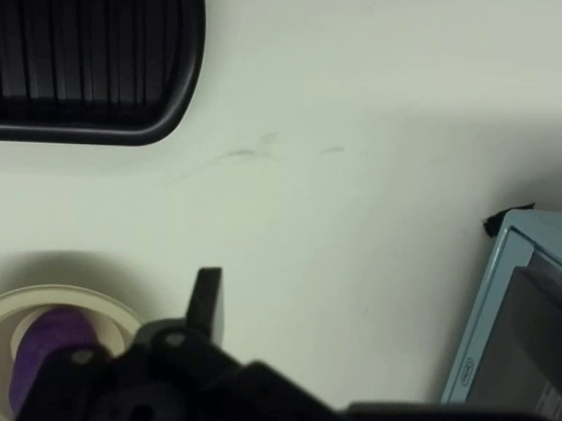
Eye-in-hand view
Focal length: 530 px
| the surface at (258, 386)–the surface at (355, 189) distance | 13.3 inches. |
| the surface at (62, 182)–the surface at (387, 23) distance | 10.1 inches. |
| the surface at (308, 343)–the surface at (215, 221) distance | 5.6 inches. |
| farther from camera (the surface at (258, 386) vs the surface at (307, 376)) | The surface at (307, 376). |
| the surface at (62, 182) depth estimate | 14.9 inches. |
